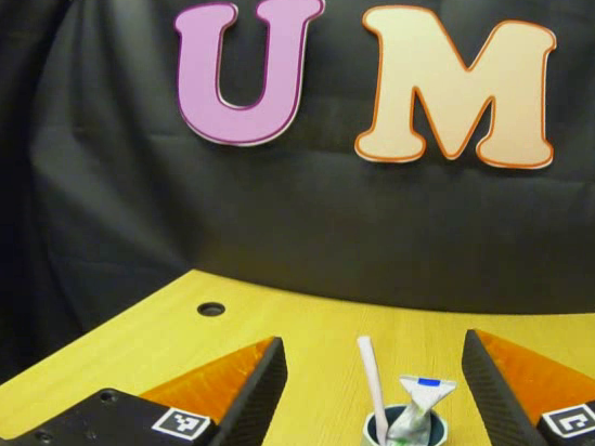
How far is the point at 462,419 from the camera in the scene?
32.4 cm

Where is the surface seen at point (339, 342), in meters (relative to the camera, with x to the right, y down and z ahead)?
(0.059, 0.220, 0.528)

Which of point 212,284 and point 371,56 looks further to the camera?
point 212,284

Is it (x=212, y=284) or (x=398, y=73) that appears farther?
(x=212, y=284)

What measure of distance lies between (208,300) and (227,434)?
583 mm

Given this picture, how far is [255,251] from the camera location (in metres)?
0.652

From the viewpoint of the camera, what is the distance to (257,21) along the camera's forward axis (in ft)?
1.605

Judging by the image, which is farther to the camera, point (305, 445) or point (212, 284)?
point (212, 284)

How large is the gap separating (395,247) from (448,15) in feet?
1.466

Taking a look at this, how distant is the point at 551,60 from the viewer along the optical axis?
37.9 cm

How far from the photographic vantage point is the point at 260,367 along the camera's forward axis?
12.2 cm

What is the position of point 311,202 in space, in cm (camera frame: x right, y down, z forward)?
(2.3, -3.8, 58.5)

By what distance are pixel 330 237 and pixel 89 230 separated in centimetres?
57.1

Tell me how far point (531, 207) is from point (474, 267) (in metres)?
0.158

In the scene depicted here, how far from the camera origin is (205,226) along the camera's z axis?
0.664 metres

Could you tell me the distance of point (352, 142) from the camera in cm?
52.5

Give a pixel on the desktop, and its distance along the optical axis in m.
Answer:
(334, 335), 0.547 m

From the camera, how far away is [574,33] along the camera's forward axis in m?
0.346
